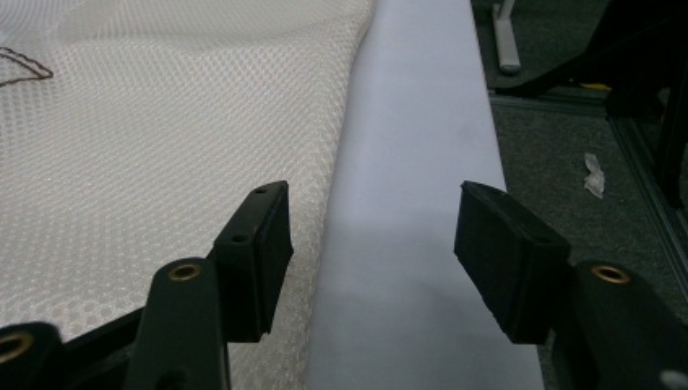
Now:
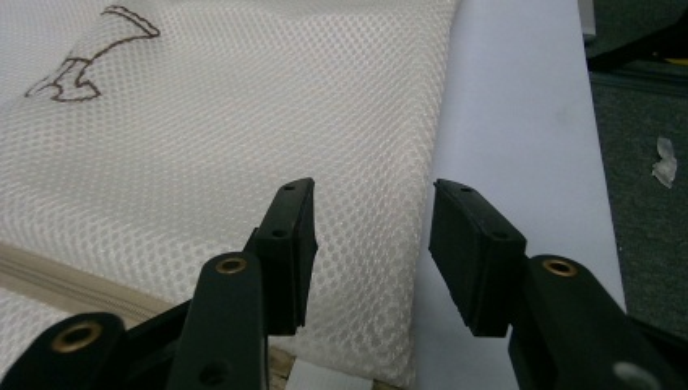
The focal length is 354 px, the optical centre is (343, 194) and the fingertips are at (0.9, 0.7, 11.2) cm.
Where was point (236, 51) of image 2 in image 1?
[135, 89]
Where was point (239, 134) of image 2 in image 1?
[141, 175]
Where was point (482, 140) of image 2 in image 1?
[384, 162]
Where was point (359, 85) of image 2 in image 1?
[260, 115]
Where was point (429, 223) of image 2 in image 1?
[329, 244]
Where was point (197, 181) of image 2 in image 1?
[98, 232]
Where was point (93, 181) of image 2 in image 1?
out of view
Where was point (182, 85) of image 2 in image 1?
[76, 127]
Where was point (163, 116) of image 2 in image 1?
[57, 162]
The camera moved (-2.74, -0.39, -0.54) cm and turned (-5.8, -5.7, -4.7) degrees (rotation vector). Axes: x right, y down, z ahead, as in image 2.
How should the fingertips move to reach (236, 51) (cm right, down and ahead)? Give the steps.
Same point in image 1: (135, 89)
Lens distortion: small
Corrected for the turn = (135, 89) rotated by (5.8, 5.7, 4.7) degrees = (184, 40)
Disparity in x = 184 − 236 = -52 px
Pixels from centre = 184 − 343 = -159 px
Depth = (focal length × move right − pixels from centre × move ahead) / disparity = (354 × (-2.74) − (-159) × (-0.54)) / (-52) = (-969.96 − 85.86) / (-52) = -1055.82 / (-52) = 20.3 cm
Right of the camera = (x − centre x) × depth / focal length = (236 − 343) × 20.3 / 354 = -6.1 cm
Down from the camera = (y − centre y) × depth / focal length = (51 − 194) × 20.3 / 354 = -8.2 cm
Offset = (right, down, depth) − fingertips = (-6.1, -8.2, 20.3) − (0.9, 0.7, 11.2) = (-7.0, -8.9, 9.1) cm
Would closing now pinch that exact spot? no
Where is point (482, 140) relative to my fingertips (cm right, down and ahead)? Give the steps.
Same point in image 1: (384, 162)
Lens distortion: small
Corrected for the turn = (384, 162) rotated by (5.8, 5.7, 4.7) degrees = (425, 130)
Disparity in x = 425 − 482 = -57 px
Pixels from centre = 425 − 343 = 82 px
Depth = (focal length × move right − pixels from centre × move ahead) / disparity = (354 × (-2.74) − 82 × (-0.54)) / (-57) = (-969.96 − (-44.28)) / (-57) = -925.68 / (-57) = 16.2 cm
Right of the camera = (x − centre x) × depth / focal length = (482 − 343) × 16.2 / 354 = 6.4 cm
Down from the camera = (y − centre y) × depth / focal length = (140 − 194) × 16.2 / 354 = -2.5 cm
Offset = (right, down, depth) − fingertips = (6.4, -2.5, 16.2) − (0.9, 0.7, 11.2) = (5.5, -3.2, 5.0) cm
Would closing now pinch that exact spot? no
